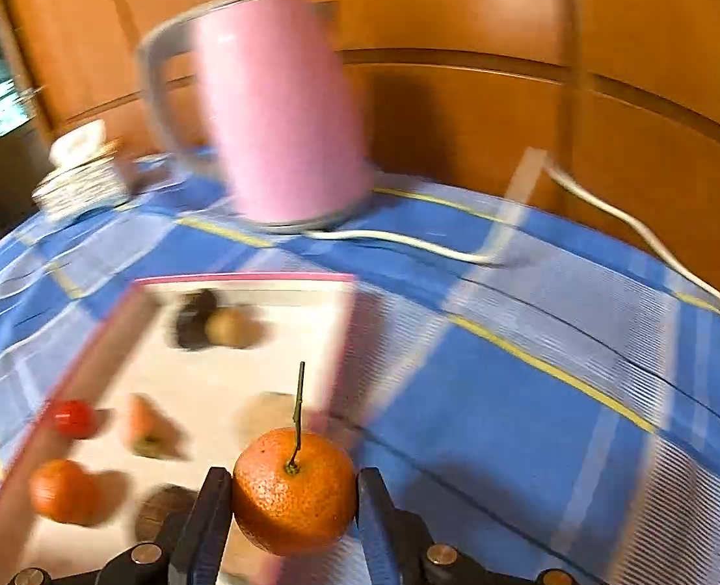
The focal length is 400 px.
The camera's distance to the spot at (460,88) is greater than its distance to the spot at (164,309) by 3.4 inches.
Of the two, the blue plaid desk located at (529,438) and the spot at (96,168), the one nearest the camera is the blue plaid desk located at (529,438).
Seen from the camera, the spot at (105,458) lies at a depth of 7.5 inches.
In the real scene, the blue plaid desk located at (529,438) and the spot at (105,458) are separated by 9.9 inches, point to point.
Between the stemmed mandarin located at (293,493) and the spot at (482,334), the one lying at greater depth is the spot at (482,334).
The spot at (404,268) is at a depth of 12.4 inches.
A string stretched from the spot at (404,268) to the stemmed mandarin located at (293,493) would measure 9.3 inches.
